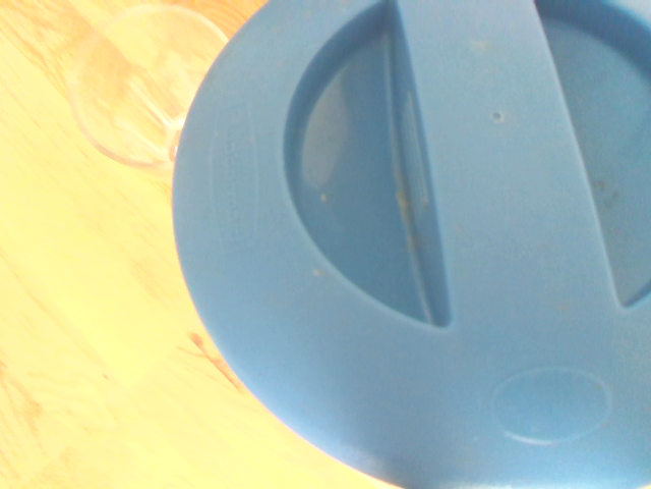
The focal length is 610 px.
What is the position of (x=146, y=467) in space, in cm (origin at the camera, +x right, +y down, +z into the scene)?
(-12.2, 15.1, 42.5)

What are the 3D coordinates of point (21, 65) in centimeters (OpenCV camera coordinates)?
(-22.0, -13.1, 45.2)

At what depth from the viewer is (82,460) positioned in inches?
16.79

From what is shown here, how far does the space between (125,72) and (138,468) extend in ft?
0.89

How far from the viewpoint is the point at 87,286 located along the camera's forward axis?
17.24 inches

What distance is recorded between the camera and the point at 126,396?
430mm

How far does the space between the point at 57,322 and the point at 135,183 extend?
0.11m

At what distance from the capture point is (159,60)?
0.43 metres

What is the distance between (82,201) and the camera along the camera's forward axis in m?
0.44

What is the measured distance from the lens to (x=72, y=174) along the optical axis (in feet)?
1.46

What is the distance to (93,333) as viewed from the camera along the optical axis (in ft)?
1.43

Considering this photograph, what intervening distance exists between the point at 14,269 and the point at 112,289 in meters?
0.07

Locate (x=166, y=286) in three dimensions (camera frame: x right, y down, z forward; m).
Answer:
(-0.112, 0.029, 0.438)

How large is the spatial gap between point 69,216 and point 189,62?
0.14 meters

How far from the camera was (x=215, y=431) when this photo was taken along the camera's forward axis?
428 millimetres

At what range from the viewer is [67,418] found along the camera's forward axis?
1.409 ft

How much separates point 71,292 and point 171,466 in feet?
0.46
